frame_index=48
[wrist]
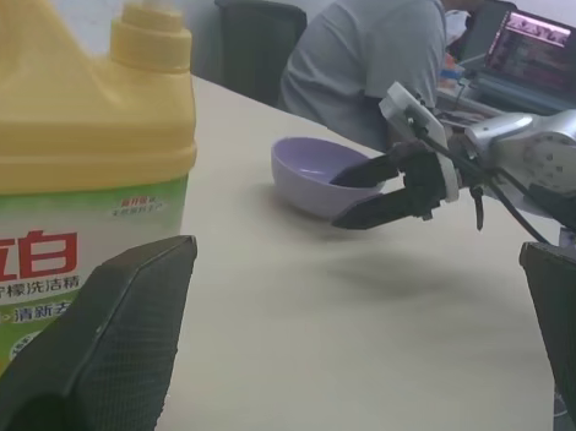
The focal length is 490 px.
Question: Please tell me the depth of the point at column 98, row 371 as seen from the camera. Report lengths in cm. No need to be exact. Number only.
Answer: 6

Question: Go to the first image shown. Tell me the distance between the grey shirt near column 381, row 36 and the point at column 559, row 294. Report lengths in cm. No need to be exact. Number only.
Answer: 96

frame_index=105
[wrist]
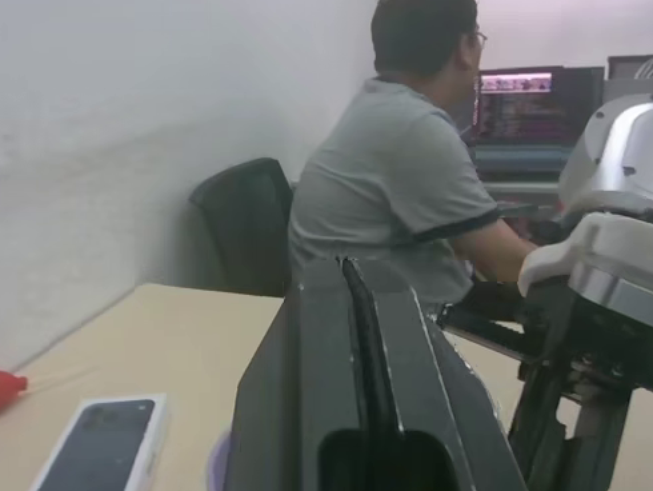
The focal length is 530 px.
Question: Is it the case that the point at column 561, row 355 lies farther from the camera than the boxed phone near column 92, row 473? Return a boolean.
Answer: false

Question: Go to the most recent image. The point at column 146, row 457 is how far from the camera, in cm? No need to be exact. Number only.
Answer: 43

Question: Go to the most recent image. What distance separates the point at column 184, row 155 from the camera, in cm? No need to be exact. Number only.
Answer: 92

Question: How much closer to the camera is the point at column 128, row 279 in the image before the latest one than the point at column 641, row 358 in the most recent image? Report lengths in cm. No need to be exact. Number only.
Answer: 12

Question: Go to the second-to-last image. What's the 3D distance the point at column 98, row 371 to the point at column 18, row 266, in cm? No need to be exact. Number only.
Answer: 13

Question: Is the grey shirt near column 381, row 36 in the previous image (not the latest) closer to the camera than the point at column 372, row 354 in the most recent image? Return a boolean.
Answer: false

